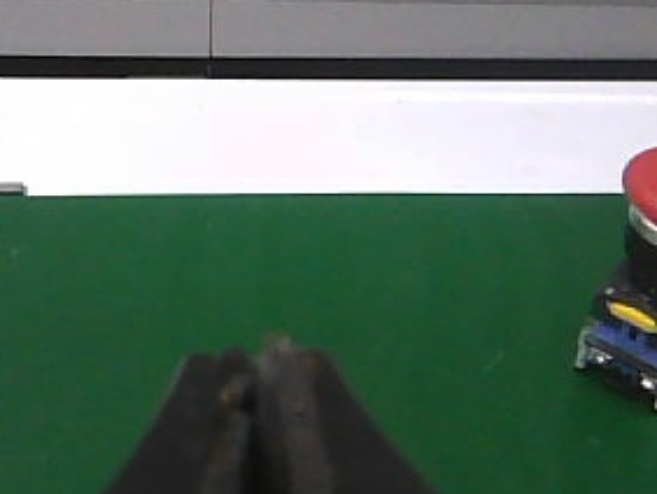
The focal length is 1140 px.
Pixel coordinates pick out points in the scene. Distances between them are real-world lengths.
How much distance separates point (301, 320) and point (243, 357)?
0.270 metres

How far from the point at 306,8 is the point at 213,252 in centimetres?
24.3

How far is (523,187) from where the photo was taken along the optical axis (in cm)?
57.6

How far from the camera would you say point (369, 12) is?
0.622 meters

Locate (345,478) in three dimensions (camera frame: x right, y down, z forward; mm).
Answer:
(1, 18, 90)

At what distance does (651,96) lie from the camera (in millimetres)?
648

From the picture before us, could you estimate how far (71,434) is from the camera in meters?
0.345

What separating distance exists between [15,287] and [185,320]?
0.061 metres

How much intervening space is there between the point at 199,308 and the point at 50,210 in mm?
78

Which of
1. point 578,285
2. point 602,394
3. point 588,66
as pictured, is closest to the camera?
point 602,394

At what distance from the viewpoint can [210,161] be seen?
57.4 cm

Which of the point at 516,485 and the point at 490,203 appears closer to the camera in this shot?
the point at 516,485

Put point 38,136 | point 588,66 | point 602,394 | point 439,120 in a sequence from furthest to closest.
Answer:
point 588,66 → point 439,120 → point 38,136 → point 602,394

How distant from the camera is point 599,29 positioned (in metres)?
0.643

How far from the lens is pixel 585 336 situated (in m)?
0.371

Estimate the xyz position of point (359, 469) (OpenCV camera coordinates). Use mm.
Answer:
(2, 17, 91)

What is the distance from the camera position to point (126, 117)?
59.7cm

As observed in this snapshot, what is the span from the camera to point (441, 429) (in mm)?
357

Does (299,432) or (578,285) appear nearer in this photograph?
(299,432)

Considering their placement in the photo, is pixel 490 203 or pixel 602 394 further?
pixel 490 203

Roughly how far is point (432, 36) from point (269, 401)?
1.803 ft

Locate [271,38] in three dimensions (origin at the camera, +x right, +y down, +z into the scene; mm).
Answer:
(-32, -116, 629)

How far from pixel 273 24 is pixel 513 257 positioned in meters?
0.253
